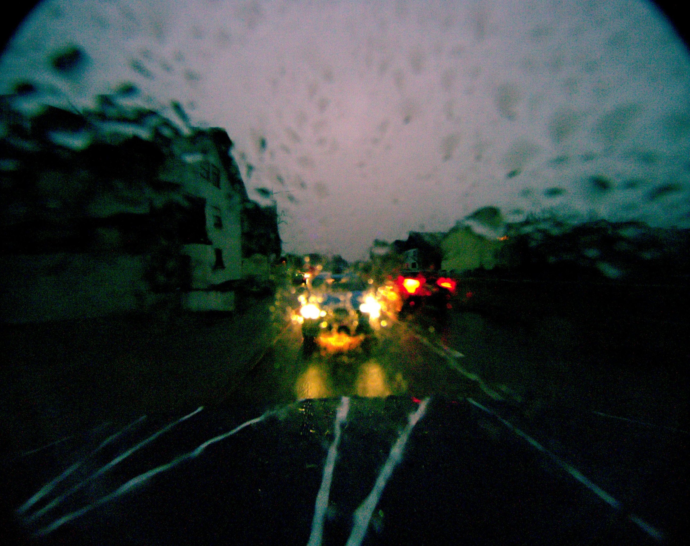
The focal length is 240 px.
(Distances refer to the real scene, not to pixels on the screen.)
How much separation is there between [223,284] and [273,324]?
11166mm

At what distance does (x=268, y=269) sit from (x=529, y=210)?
34.9 metres

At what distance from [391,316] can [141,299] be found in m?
8.54

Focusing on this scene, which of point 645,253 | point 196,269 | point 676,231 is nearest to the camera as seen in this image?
point 196,269

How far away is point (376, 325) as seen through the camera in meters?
5.51

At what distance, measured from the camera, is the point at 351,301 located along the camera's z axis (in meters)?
5.81

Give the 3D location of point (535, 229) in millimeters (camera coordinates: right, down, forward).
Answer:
(23003, -5559, 29512)

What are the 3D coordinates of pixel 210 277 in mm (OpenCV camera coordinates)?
(-8642, 108, 15394)

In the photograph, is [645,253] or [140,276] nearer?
[140,276]

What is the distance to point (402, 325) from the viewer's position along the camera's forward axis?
24.4 ft

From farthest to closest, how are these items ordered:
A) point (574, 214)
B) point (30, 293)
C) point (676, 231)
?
point (676, 231) > point (574, 214) > point (30, 293)

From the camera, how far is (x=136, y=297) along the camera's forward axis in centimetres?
797

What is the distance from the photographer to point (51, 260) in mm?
7663

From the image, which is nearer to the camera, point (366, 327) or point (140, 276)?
point (366, 327)

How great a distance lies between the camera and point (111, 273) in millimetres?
7866

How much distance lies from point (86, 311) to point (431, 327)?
10.9 meters

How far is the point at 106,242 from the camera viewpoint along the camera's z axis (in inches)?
305

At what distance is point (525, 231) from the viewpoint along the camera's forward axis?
110 ft

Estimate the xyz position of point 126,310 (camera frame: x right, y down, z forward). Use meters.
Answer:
(-7.21, 1.15, 7.94)

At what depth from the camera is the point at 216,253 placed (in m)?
16.6

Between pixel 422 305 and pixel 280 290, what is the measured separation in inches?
667

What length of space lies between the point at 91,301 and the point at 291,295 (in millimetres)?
11414

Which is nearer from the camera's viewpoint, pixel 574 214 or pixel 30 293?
pixel 30 293
